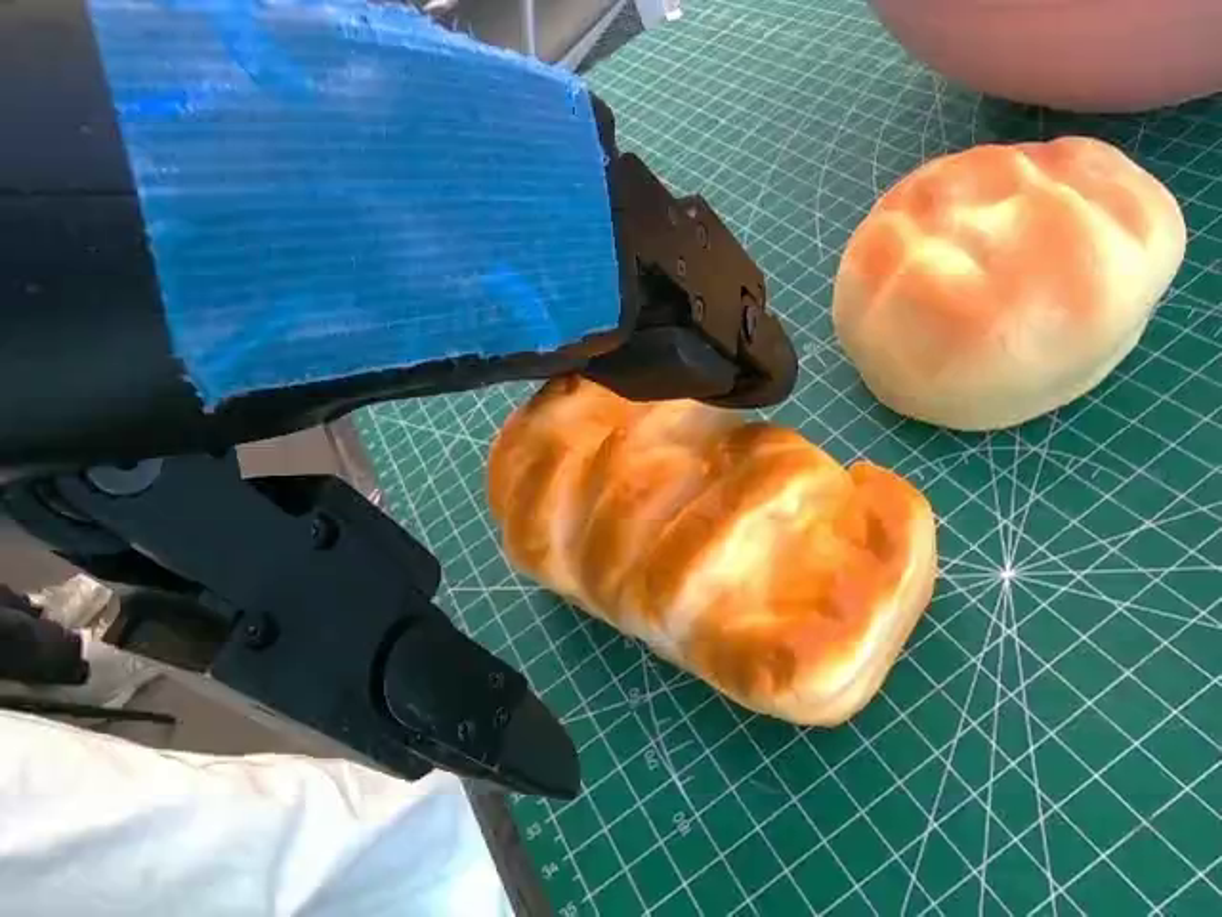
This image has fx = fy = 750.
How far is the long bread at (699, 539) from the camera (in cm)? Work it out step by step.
True size ≈ 5.1 cm
Edges: (642, 640), (766, 425)
Apparent size = sqrt((766 - 642)^2 + (640 - 425)^2) = 248 px
Depth = focal length * true size / apparent size = 750 * 5.1 / 248 = 15.4 cm
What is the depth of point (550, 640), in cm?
20.6
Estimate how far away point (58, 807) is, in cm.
44.9
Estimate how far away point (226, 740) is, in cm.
117.0
